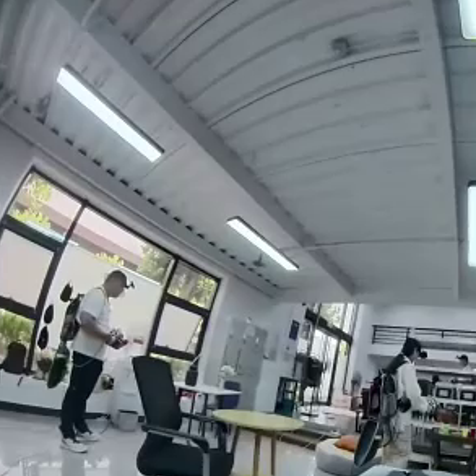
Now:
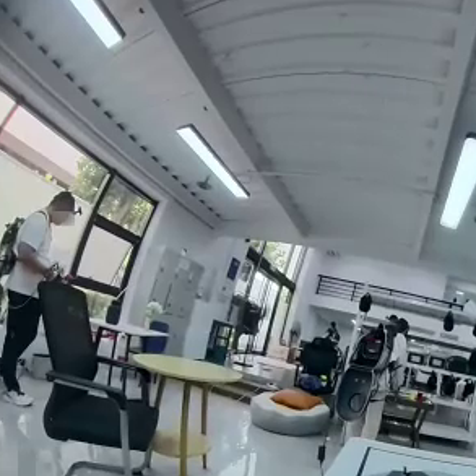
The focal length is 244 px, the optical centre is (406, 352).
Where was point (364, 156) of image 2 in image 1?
[389, 219]
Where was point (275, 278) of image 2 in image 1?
[333, 334]
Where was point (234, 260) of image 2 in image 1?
[294, 322]
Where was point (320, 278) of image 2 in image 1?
[375, 328]
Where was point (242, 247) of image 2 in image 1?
[300, 310]
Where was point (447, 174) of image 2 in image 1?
[463, 220]
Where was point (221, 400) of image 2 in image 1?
[290, 448]
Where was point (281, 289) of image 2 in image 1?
[340, 343]
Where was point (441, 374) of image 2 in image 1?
out of view
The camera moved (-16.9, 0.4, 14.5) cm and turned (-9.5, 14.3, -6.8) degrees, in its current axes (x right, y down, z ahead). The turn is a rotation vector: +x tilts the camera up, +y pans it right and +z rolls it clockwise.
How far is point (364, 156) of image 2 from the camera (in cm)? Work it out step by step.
Match in image 1: (389, 219)
Lens distortion: too large to triangulate
Estimated depth ≈ 205.8 cm
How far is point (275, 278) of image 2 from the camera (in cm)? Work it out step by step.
Match in image 1: (333, 334)
Lens distortion: too large to triangulate
Estimated depth ≈ 430.5 cm
